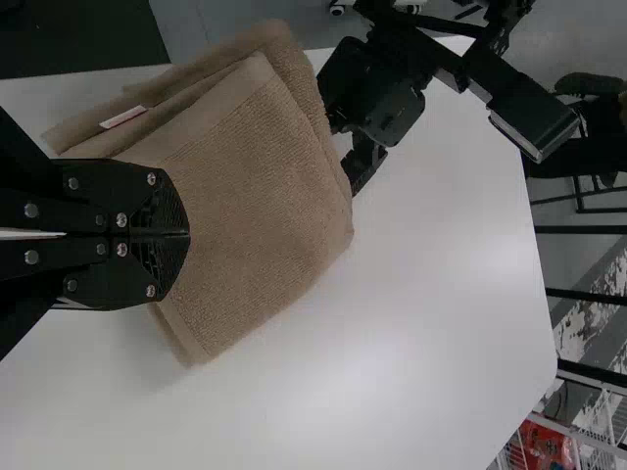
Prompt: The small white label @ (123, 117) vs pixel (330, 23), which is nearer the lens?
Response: The small white label @ (123, 117) is closer.

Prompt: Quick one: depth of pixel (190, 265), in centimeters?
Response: Depth: 27.2 centimeters.

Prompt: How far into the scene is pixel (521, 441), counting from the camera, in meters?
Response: Around 1.292 meters.

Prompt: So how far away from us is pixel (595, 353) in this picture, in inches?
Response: I'd estimate 111.2 inches.

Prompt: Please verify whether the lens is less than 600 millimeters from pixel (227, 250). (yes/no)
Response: yes

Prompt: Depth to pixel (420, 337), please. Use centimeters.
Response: Depth: 47.8 centimeters.

